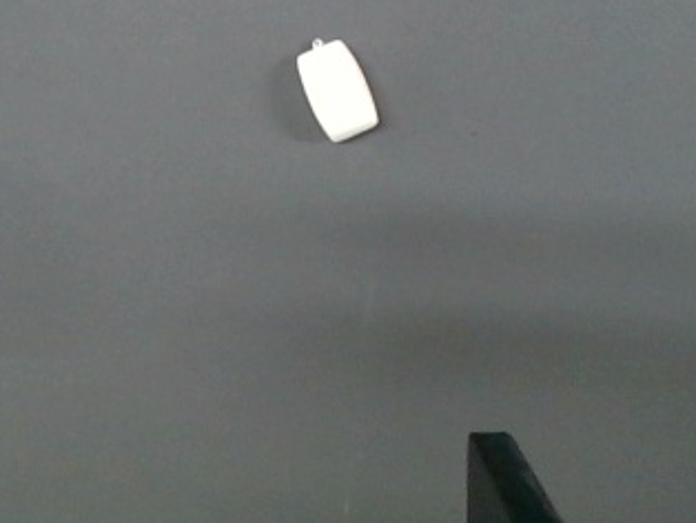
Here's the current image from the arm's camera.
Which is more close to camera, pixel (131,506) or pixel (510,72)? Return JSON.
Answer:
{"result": "pixel (510,72)"}
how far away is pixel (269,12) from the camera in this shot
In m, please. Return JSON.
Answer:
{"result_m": 0.553}
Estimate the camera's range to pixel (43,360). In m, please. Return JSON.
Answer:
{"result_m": 0.621}
